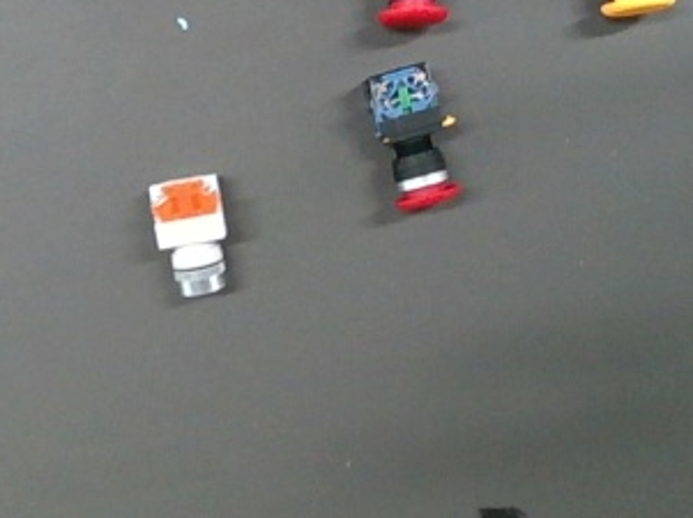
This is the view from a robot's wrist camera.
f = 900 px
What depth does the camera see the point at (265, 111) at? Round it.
That's 50 cm.
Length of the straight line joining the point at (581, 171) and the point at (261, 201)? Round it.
About 19 cm.
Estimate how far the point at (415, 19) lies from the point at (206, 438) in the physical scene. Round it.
Roughly 27 cm in a straight line.
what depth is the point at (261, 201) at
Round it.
51 cm from the camera.
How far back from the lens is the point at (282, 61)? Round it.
50 cm or so.
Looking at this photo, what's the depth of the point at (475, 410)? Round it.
55 cm, roughly.
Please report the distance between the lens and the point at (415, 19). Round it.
48 cm or so.
